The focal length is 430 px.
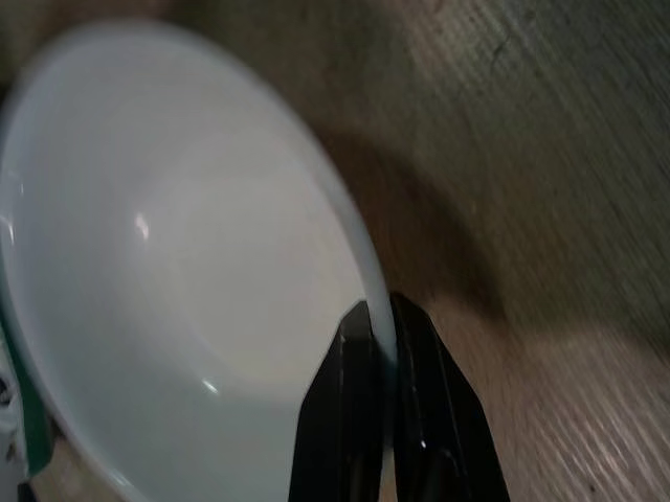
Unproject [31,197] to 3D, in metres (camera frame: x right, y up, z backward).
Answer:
(-0.104, 0.019, -0.148)

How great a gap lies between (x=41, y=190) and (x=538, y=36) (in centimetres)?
15.7

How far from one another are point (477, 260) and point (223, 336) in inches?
3.63

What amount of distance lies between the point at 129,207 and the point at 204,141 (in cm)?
4.7

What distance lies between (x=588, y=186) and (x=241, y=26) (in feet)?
0.39

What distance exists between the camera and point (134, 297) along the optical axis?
166 mm

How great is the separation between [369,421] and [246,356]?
9.0 centimetres

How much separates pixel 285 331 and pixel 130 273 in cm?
6.9

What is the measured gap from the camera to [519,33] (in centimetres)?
10.3

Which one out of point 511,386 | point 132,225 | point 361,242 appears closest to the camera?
point 361,242

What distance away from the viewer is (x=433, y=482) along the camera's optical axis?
6.5 centimetres

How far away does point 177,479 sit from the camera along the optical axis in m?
0.15

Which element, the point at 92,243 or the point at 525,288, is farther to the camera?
the point at 92,243

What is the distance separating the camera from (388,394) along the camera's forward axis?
0.264 ft

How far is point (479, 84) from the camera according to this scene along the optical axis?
109 millimetres

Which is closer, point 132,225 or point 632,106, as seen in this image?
point 632,106

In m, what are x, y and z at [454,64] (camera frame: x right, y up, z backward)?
(0.030, 0.048, -0.112)

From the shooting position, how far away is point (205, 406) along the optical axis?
0.16 meters

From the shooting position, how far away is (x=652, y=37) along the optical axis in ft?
0.30

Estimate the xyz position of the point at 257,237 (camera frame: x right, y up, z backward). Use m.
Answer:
(-0.025, 0.004, -0.134)

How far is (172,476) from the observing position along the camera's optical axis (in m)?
0.15

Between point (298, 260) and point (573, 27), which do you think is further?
point (298, 260)

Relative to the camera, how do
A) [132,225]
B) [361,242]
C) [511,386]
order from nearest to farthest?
[361,242] < [511,386] < [132,225]
